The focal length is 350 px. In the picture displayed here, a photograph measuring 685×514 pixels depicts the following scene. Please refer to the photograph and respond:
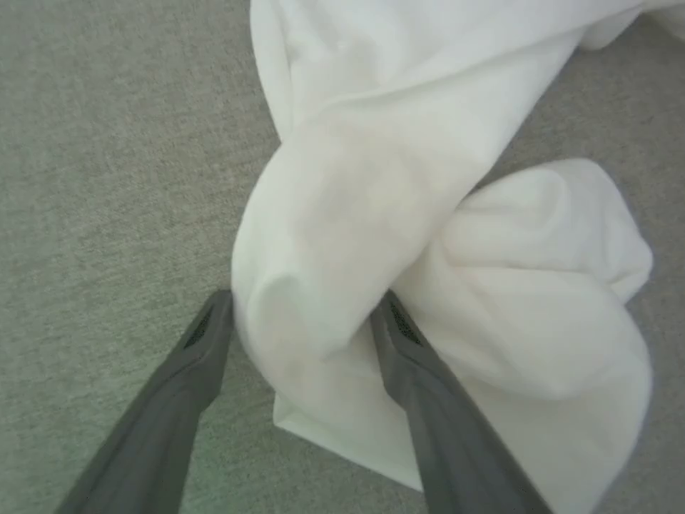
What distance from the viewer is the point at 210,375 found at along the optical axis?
0.078 metres

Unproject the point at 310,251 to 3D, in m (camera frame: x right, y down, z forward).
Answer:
(-0.007, -0.001, 0.078)

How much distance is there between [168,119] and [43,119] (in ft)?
0.139

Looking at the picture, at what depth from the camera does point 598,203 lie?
0.100 meters

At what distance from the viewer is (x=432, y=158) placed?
9.7 cm

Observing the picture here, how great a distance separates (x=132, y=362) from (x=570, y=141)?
0.161 metres

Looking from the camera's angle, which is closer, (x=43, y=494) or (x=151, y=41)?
(x=43, y=494)

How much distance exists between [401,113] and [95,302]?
0.337ft

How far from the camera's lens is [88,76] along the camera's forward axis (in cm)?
11.2

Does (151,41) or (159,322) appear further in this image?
(151,41)

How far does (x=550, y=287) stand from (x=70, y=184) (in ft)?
0.462

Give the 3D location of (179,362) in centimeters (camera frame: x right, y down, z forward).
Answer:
(-3.5, 2.3, 7.3)

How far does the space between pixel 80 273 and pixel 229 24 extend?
3.99 inches

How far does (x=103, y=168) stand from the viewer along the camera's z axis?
0.341 feet

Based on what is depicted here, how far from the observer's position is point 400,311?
0.092 m

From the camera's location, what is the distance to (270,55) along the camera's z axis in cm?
10.8

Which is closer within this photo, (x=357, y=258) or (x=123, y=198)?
(x=357, y=258)

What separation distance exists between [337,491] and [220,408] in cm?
4.0

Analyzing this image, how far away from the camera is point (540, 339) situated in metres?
0.088

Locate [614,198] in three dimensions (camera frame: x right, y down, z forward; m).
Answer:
(0.078, -0.017, 0.104)

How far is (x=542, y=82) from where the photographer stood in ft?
0.331
